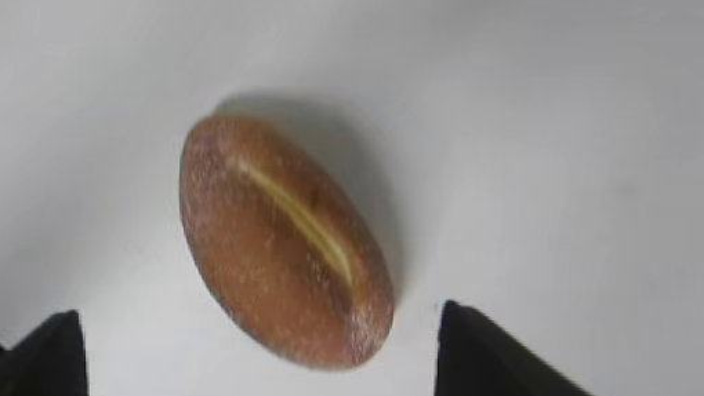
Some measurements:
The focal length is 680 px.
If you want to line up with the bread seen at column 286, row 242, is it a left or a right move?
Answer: right
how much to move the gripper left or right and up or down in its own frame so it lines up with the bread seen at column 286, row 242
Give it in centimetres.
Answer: right: 1.2 / down: 3.3
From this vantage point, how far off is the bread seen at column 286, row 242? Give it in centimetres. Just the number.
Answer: 23.7
